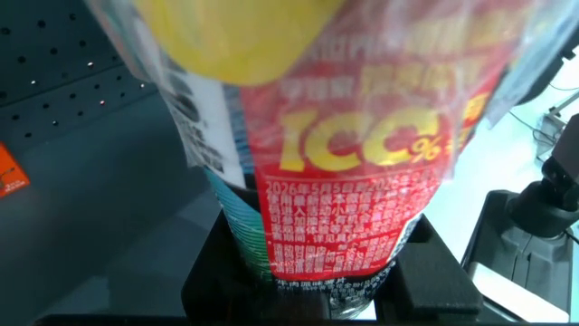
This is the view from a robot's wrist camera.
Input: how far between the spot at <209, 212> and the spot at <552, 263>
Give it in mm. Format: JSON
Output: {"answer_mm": 485}
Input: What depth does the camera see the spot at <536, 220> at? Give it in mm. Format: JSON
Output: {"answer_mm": 428}
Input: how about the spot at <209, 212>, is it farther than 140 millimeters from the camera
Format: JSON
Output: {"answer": true}
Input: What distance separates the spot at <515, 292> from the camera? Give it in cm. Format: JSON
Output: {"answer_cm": 38.1}
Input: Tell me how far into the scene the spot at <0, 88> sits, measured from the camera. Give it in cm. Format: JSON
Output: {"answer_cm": 23.3}
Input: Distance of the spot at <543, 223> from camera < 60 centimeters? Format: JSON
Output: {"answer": true}
